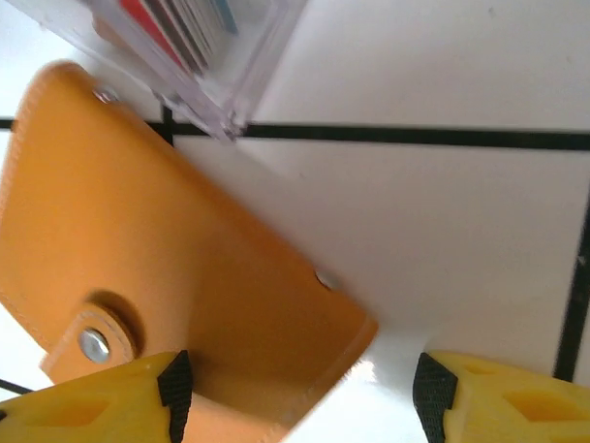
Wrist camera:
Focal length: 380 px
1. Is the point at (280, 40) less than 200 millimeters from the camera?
yes
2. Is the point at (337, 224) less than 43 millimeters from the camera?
no
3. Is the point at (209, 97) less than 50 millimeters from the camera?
no
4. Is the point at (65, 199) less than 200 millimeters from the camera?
yes
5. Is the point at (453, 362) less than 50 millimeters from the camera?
no
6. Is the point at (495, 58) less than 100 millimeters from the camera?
yes
